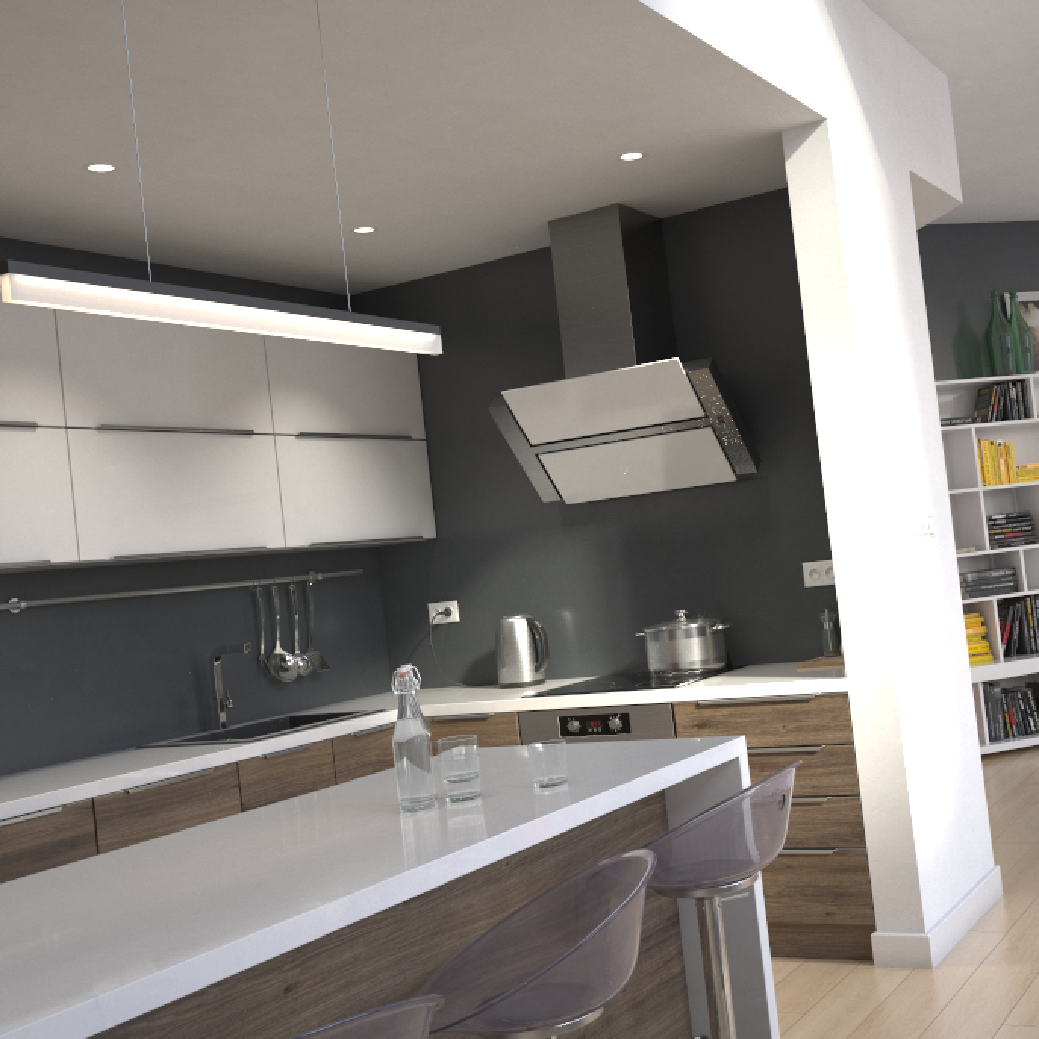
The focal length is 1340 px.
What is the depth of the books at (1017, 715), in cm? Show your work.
Opposite edges: (1018, 688), (1021, 736)
Real size ≈ 26.2 cm
Size in the image = √((1021 - 1018)² + (736 - 688)²) = 48 px
Distance = focal length × real size / size in the image = 1340 × 26.2 / 48 = 731.4 cm
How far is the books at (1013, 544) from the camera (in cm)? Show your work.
Opposite edges: (990, 545), (1037, 539)
Real size ≈ 26.9 cm
Size in the image = √((1037 - 990)² + (545 - 539)²) = 47 px
Distance = focal length × real size / size in the image = 1340 × 26.9 / 47 = 766.9 cm
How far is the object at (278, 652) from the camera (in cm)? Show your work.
Opposite edges: (277, 583), (287, 682)
Real size ≈ 37.4 cm
Size in the image = √((287 - 277)² + (682 - 583)²) = 100 px
Distance = focal length × real size / size in the image = 1340 × 37.4 / 100 = 501.2 cm
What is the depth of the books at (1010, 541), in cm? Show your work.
Opposite edges: (989, 543), (1037, 537)
Real size ≈ 27.1 cm
Size in the image = √((1037 - 989)² + (543 - 537)²) = 48 px
Distance = focal length × real size / size in the image = 1340 × 27.1 / 48 = 756.5 cm
